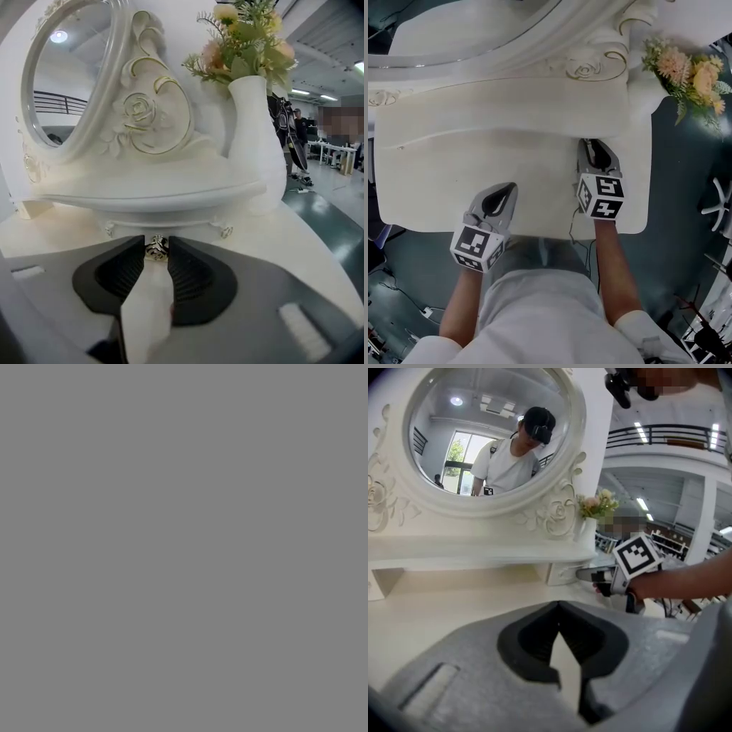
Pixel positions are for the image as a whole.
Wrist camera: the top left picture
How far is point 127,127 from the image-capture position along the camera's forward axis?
0.555 feet

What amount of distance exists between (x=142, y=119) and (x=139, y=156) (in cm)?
6.8

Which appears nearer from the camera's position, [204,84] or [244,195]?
[244,195]

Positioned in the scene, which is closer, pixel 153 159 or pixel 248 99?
pixel 248 99

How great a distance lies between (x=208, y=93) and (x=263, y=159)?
0.455 ft

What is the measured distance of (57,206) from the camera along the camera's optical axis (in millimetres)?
258

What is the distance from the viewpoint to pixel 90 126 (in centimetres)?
17.3

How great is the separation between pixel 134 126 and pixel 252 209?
22.9 centimetres

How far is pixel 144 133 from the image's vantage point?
0.601 feet

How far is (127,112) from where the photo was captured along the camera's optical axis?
0.525 feet

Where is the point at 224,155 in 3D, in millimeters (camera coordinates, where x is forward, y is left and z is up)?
(210, -79, 47)

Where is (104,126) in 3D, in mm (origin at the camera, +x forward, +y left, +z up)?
(183, 147, 112)

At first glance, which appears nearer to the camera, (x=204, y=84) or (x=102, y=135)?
(x=204, y=84)

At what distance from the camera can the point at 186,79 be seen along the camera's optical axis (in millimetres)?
163

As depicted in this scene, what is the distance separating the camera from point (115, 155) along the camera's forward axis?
0.20 metres

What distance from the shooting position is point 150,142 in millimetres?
190

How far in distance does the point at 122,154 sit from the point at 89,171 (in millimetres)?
107
